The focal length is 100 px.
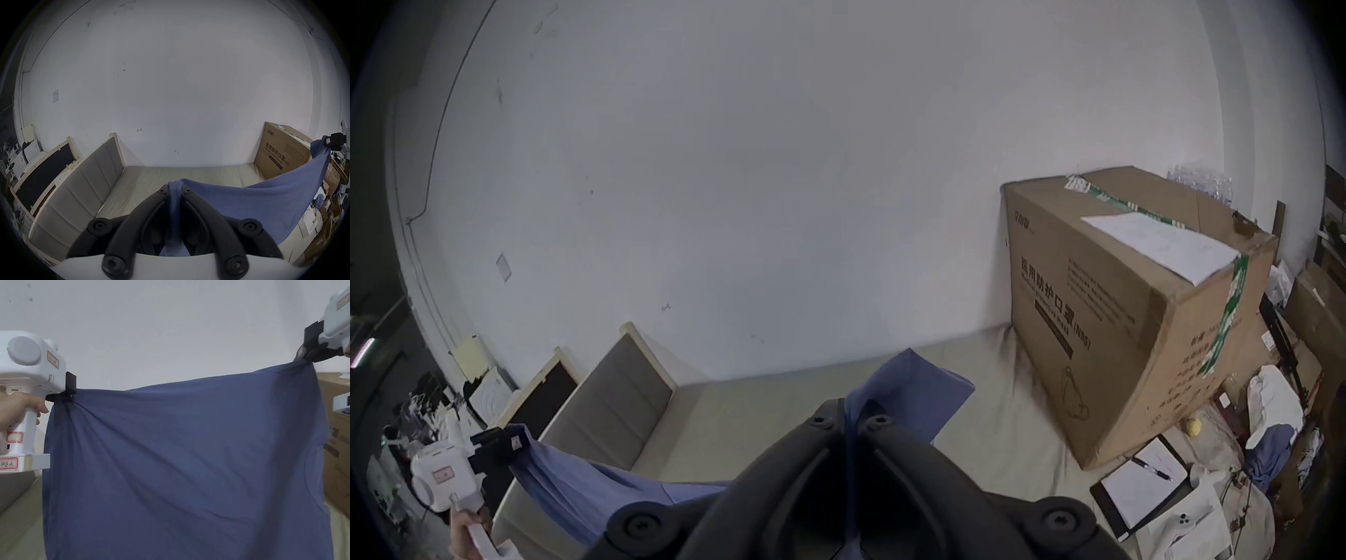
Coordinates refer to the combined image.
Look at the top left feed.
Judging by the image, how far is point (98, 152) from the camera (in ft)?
2.124

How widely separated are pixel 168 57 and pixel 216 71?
38.9cm

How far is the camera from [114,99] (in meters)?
0.768

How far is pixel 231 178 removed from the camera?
814 millimetres

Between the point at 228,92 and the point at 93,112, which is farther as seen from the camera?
the point at 93,112

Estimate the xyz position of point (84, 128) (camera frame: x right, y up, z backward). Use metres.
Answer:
(-1.045, 0.143, -0.886)

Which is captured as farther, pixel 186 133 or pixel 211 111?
pixel 186 133

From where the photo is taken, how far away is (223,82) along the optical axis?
0.686 meters

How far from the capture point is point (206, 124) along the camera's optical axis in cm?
84.3

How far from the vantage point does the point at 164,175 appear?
0.913 metres

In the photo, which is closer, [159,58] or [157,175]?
[159,58]

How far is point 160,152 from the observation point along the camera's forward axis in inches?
38.34

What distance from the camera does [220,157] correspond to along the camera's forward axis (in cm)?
97.2

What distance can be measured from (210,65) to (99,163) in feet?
3.720

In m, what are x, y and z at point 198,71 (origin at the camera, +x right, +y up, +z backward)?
(0.178, 0.531, -0.665)

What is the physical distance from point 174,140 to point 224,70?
0.751 metres

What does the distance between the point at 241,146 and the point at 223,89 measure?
1.918 ft
